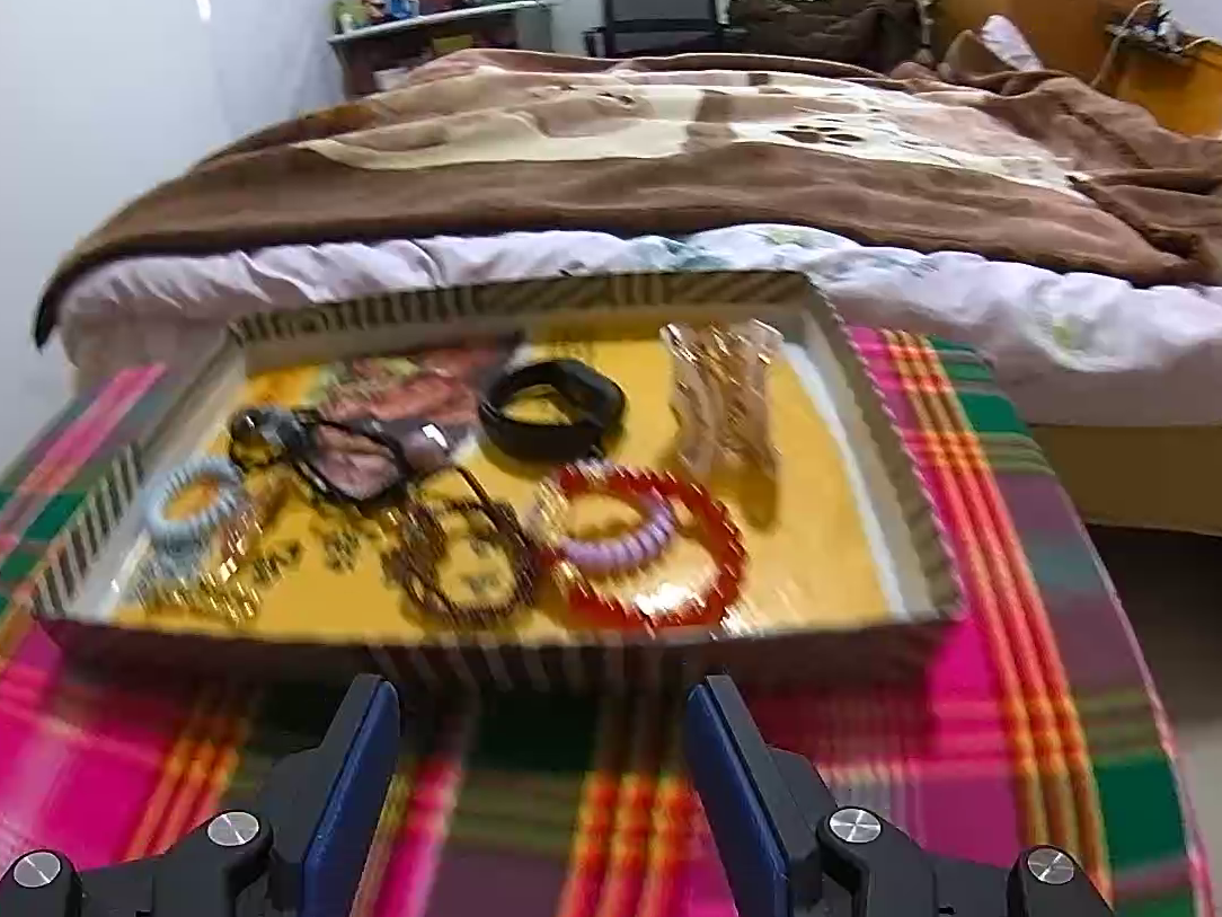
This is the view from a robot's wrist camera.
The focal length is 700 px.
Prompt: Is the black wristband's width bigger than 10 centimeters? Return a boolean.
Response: False

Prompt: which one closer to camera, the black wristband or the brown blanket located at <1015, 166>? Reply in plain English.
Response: Between the black wristband and the brown blanket located at <1015, 166>, the one closer to the camera is the black wristband.

